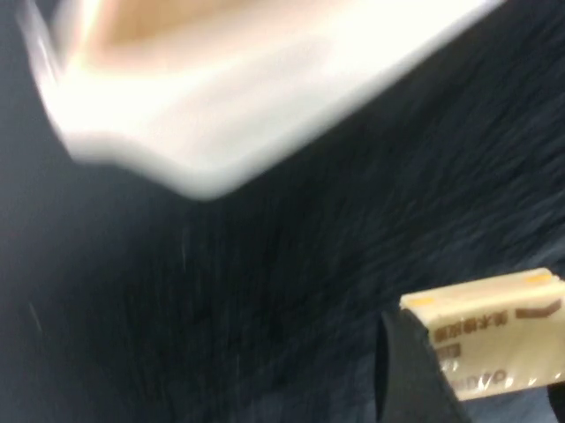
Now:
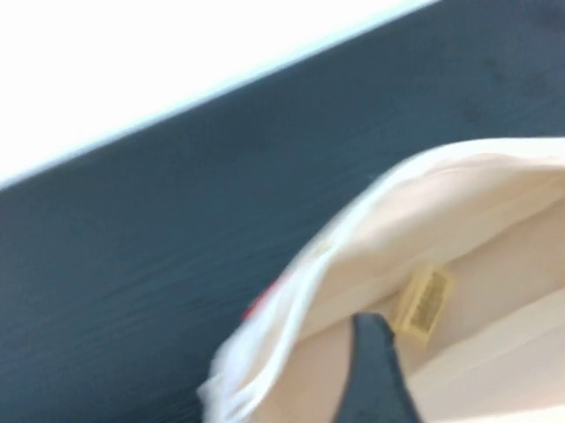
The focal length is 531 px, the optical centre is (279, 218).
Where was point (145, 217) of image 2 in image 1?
out of view
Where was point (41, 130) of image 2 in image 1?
out of view
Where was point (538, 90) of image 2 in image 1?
out of view
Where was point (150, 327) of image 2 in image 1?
[22, 119]
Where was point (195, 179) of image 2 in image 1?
out of view
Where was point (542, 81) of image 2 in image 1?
out of view
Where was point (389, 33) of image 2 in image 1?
out of view
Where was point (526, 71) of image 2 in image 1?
out of view
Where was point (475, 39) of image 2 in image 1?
out of view
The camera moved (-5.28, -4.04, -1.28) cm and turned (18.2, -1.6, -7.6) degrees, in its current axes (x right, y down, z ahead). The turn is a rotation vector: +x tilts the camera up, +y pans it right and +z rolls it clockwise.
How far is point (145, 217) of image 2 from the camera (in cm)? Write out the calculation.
Same point in image 1: out of view, so can't triangulate
Estimated depth ≈ 33.7 cm
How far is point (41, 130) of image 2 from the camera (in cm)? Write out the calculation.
Same point in image 1: out of view, so can't triangulate
Estimated depth ≈ 39.5 cm
